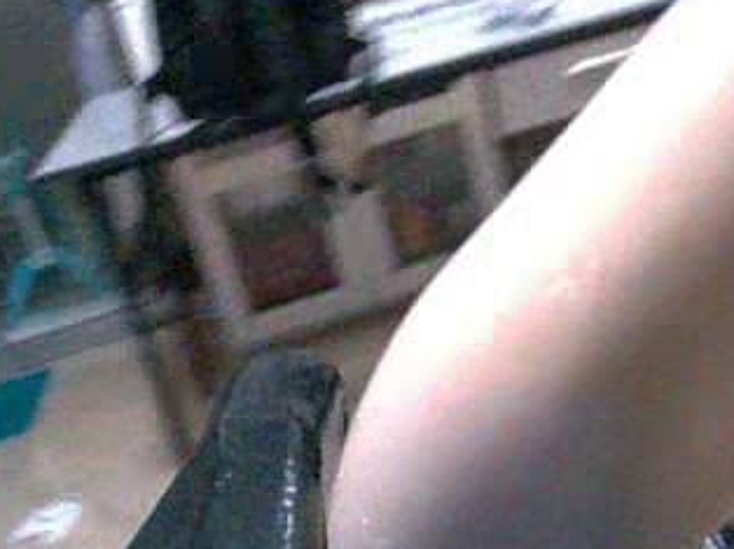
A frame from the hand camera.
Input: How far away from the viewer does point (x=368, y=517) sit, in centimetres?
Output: Around 6.1 cm
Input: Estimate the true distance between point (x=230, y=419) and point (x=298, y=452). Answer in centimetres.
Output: Around 0.7 cm
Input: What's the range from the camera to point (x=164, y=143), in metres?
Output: Around 1.254 m
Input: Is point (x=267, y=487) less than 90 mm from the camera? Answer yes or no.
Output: Yes
